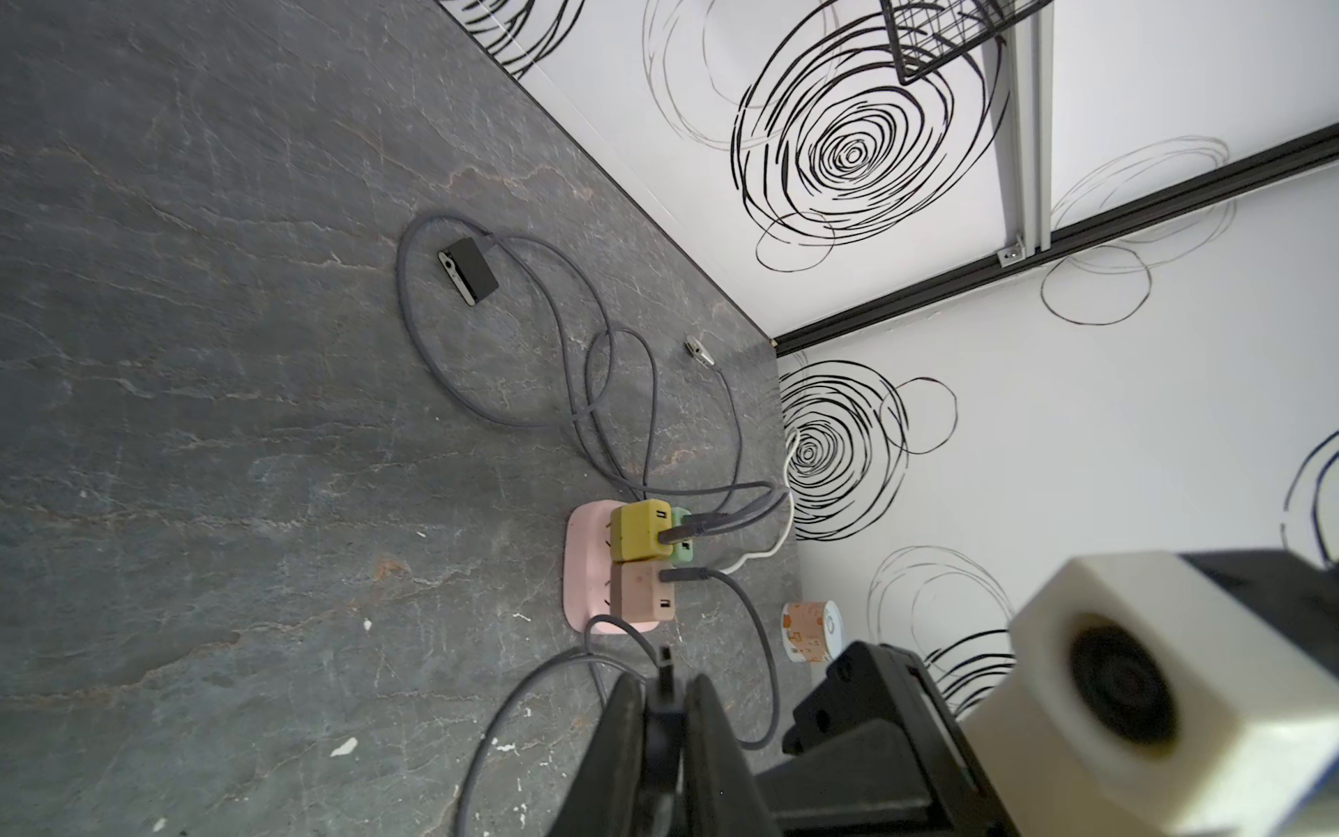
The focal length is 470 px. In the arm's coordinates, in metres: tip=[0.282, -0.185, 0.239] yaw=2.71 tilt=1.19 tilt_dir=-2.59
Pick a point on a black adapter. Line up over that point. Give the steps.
Black adapter: at (462, 259)
Spot straight below the gripper: (263, 666)
Offset right in the picture ≈ 0.045 m
Offset up in the picture ≈ 0.250 m
Picture right, in the arm's axes = (cos(yaw), sin(yaw)) = (cos(2.71), sin(2.71)) = (-0.908, 0.418)
Picture up, in the arm's axes = (-sin(yaw), cos(yaw)) = (-0.418, -0.908)
Move = offset right * picture right + offset up * picture up = 0.045 * (-0.908, 0.418) + 0.250 * (-0.418, -0.908) = (-0.145, -0.208) m
New position = tip + move = (0.282, -0.185) + (-0.145, -0.208) = (0.137, -0.393) m
Length of the move = sqrt((-0.145)^2 + (-0.208)^2) = 0.254 m
Already lined up (within 0.02 m)? 0.254 >= 0.02, so no
